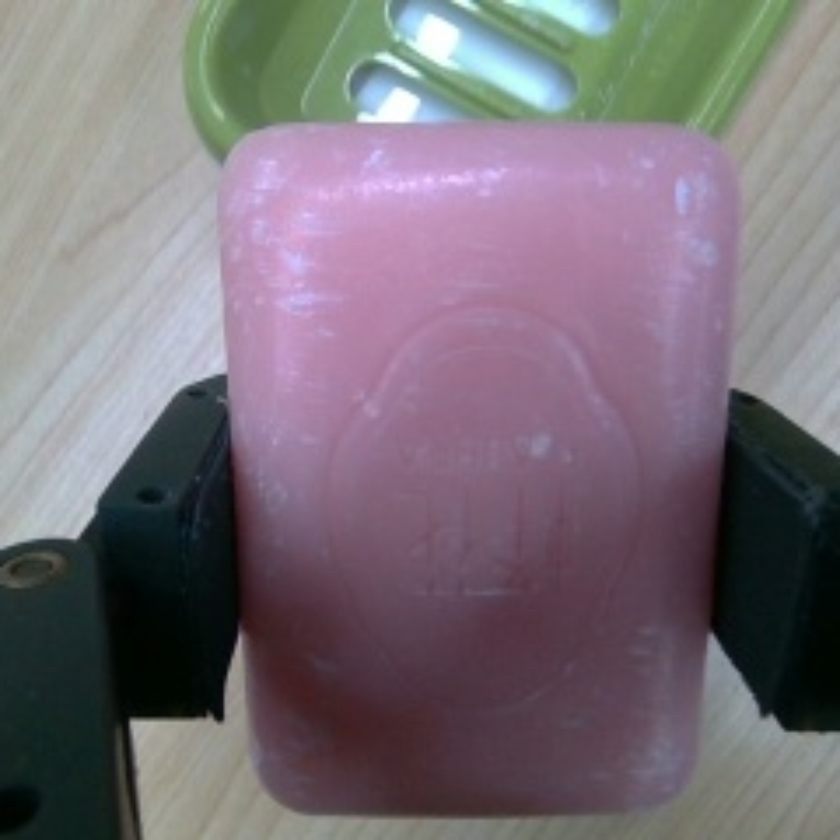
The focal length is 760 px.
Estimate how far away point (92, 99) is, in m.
0.17
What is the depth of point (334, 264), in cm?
6.6
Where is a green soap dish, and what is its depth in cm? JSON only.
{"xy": [288, 61], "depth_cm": 15.3}
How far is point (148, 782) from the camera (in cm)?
19.3
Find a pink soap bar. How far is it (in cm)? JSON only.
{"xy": [481, 267], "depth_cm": 6.6}
